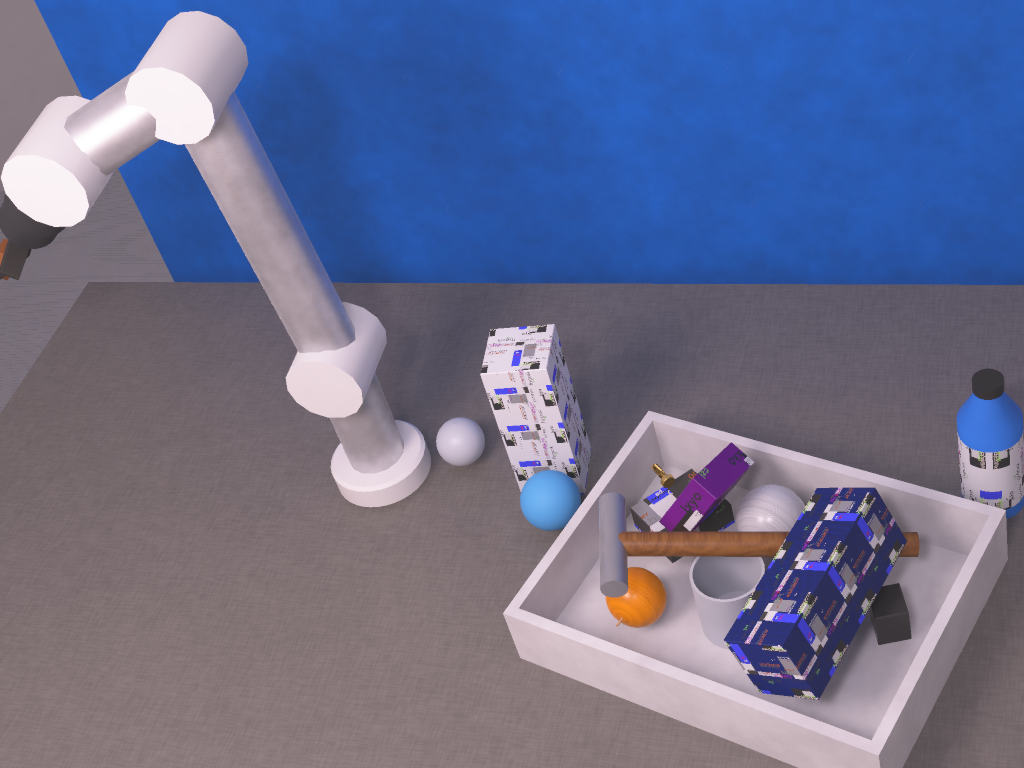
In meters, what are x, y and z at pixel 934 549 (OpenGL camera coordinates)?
(0.428, -0.168, -1.600)

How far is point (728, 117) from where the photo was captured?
79.44 inches

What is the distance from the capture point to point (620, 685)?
1547 mm

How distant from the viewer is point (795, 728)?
1.414m

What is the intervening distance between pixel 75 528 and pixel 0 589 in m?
0.113

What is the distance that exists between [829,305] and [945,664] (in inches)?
21.86

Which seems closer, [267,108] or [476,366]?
[476,366]

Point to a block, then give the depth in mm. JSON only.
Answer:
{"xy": [890, 615], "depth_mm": 1504}

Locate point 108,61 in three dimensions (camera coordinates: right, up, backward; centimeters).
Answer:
(-57.2, 45.7, -224.0)

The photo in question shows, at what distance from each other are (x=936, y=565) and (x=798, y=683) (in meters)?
0.252

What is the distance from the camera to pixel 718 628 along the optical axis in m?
1.552

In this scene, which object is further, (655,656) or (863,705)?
(655,656)

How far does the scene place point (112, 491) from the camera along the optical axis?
1965mm

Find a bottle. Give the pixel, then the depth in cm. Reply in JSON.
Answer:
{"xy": [991, 445], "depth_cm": 153.6}

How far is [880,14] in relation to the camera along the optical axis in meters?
1.854

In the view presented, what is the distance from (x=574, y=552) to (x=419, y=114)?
76.6 cm

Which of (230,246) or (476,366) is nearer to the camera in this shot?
(476,366)

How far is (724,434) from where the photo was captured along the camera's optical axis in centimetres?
168.4

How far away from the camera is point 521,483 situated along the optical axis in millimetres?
1774
